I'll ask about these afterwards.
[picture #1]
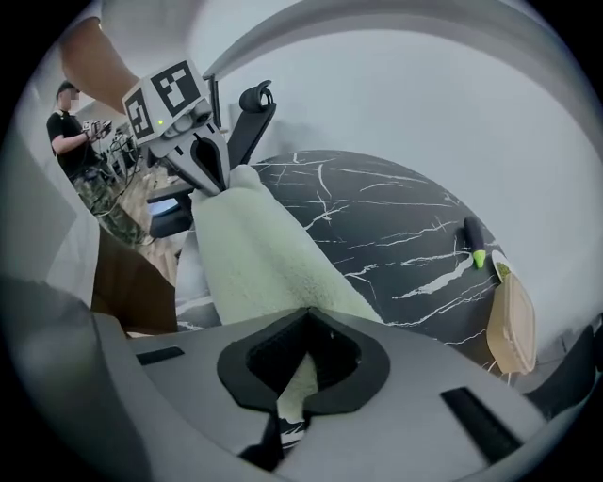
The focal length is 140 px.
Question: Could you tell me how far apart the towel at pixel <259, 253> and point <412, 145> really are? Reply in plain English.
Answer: Close to 27.5 inches.

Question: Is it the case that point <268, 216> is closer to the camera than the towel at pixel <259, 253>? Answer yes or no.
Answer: no

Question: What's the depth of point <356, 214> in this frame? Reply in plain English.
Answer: Roughly 9.1 inches.

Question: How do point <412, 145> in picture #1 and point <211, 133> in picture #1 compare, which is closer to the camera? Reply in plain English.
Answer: Point <211, 133> in picture #1 is closest.

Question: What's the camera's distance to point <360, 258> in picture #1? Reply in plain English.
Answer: I'd estimate 6.8 inches.

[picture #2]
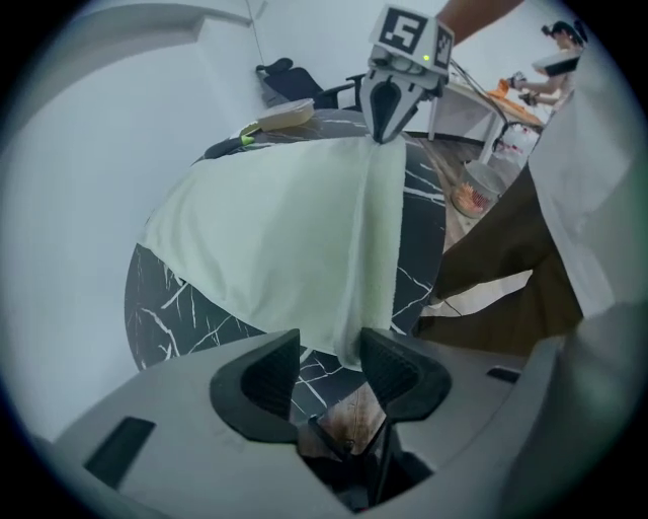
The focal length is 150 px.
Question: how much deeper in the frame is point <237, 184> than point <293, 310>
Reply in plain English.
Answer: My estimate is 4.0 inches.

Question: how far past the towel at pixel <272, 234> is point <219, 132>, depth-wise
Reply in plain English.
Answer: It's 16.6 inches deeper.

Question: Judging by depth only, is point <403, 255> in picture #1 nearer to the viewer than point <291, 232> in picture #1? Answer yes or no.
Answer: no

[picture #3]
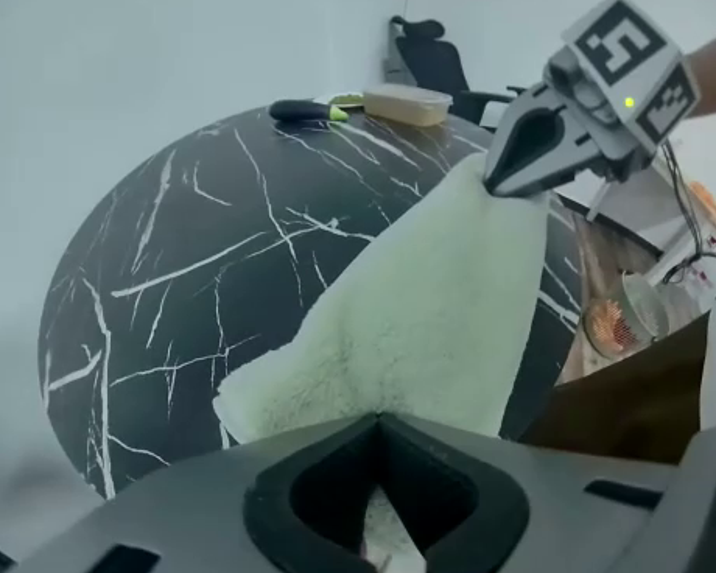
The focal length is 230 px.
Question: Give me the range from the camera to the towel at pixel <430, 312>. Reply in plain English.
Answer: I'd say 4.9 inches.

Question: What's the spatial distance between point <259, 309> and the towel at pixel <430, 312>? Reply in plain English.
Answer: Approximately 4.7 inches.

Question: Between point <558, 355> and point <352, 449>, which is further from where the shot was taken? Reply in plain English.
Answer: Probably point <558, 355>.

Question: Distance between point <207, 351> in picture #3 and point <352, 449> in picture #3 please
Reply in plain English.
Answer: About 4.9 inches apart.

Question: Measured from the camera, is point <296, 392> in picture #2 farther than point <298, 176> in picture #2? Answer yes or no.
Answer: no

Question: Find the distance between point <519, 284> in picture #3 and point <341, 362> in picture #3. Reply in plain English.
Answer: ~5.1 inches

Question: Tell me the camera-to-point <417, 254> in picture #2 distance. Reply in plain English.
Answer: Somewhere near 5.4 inches.

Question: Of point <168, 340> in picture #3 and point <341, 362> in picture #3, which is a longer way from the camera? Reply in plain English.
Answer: Point <168, 340> in picture #3, it's more distant.

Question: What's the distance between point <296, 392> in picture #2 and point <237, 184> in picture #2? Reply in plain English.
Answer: Estimated: 12.0 inches.

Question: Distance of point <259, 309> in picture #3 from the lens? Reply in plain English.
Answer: Close to 6.5 inches.

